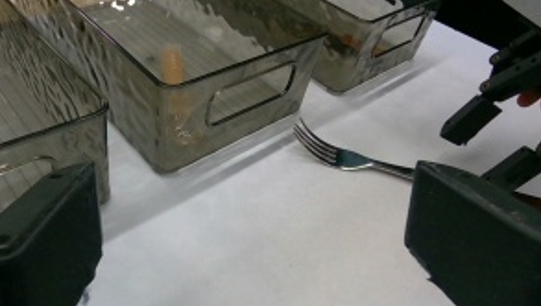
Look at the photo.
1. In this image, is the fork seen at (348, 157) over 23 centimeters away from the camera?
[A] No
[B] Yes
[B] Yes
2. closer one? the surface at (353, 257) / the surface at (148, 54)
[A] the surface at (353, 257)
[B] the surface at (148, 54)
[A] the surface at (353, 257)
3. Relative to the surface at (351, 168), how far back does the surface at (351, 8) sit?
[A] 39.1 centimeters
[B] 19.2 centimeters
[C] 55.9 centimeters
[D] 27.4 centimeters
[B] 19.2 centimeters
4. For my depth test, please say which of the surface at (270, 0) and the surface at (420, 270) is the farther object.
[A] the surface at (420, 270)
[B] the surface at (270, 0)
[B] the surface at (270, 0)
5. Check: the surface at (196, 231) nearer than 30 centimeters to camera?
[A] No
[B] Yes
[B] Yes
